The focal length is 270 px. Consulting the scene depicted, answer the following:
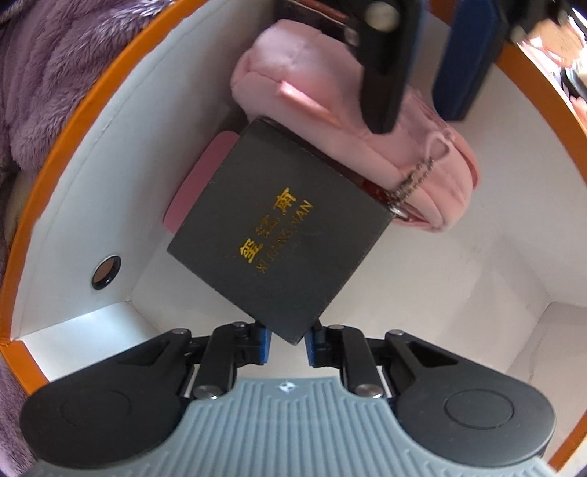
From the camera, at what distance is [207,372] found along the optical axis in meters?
0.065

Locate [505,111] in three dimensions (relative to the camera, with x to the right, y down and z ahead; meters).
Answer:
(0.209, -0.130, 0.179)

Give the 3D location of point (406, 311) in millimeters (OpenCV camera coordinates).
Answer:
(89, 49, 192)

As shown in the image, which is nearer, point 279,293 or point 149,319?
point 279,293

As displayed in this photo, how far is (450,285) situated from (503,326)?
7.7cm

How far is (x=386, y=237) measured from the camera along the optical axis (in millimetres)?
194

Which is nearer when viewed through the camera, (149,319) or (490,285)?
(490,285)

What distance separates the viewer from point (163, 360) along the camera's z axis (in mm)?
68

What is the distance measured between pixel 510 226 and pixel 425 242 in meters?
0.092

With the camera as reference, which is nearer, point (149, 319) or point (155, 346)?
point (155, 346)

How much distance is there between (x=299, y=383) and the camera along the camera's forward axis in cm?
6.1

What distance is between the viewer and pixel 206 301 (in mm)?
210

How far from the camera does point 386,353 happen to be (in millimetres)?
85

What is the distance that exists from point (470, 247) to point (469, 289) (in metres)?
0.035

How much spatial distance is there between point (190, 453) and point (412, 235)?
19.5cm

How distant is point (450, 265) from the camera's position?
0.189m

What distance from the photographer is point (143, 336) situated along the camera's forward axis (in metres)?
0.207
